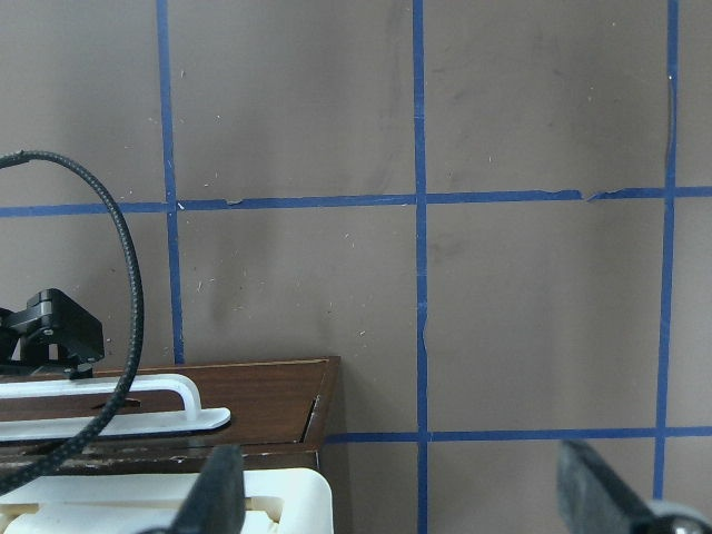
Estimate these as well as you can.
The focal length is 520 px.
How far away does the surface at (326,104) sit from the point where this was shot? Tell me briefly.
Answer:
The depth at the surface at (326,104) is 49.0 cm.
How far away does the surface at (169,317) sit from the point where this was shot? Tell me briefly.
Answer:
The depth at the surface at (169,317) is 51.5 cm.
How far away does the surface at (523,511) sit from the point where this was shot? Tell me briefly.
Answer:
The depth at the surface at (523,511) is 52.6 cm.
How far away does the surface at (425,496) sit from the point where this was shot? Tell me briefly.
Answer:
The depth at the surface at (425,496) is 52.7 cm.
How far away does the surface at (468,259) sit from the point where this was shot? Tell me briefly.
Answer:
The depth at the surface at (468,259) is 50.2 cm.
How far away does the surface at (5,200) sit from the point where this was shot? Tell me briefly.
Answer:
The depth at the surface at (5,200) is 50.8 cm.
